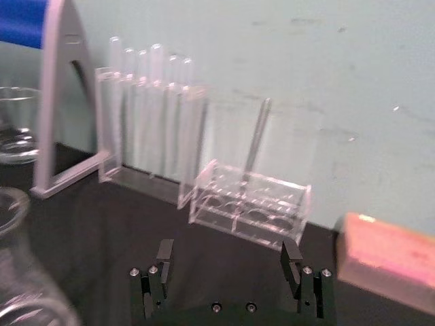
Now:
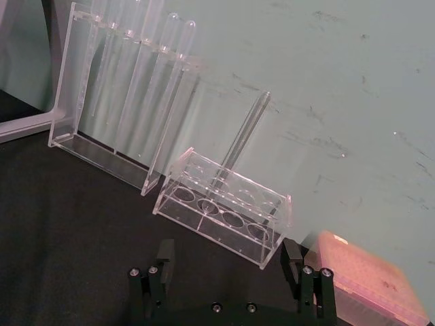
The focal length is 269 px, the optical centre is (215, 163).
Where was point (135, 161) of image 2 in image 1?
[171, 180]
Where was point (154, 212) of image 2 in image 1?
[190, 221]
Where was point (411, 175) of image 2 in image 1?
[425, 144]
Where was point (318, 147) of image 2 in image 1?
[325, 136]
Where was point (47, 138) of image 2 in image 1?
[98, 176]
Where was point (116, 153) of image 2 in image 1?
[154, 176]
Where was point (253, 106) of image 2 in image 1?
[258, 113]
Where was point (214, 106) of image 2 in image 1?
[225, 121]
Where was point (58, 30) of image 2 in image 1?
[91, 90]
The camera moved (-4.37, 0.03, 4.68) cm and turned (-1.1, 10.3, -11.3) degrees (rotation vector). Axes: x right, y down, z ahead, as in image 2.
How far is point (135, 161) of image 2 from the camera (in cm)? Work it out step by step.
In image 1: (171, 180)
Lens distortion: small
With the camera's turn undone = (171, 180) rotated by (1.1, -10.3, 11.3) degrees = (118, 161)
Shift in x = 118 - 135 = -17 px
Pixels from centre = 118 - 215 = -97 px
Depth = (focal length * move right - pixels from centre * move ahead) / shift = (269 * (-4.37) - (-97) * 4.68) / (-17) = (-1175.53 - (-453.96)) / (-17) = -721.57 / (-17) = 42.4 cm
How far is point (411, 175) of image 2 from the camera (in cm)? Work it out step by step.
In image 1: (425, 144)
Lens distortion: small
With the camera's turn undone = (425, 144) rotated by (1.1, -10.3, 11.3) degrees = (357, 174)
Shift in x = 357 - 411 = -54 px
Pixels from centre = 357 - 215 = 142 px
Depth = (focal length * move right - pixels from centre * move ahead) / shift = (269 * (-4.37) - 142 * 4.68) / (-54) = (-1175.53 - 664.56) / (-54) = -1840.09 / (-54) = 34.1 cm
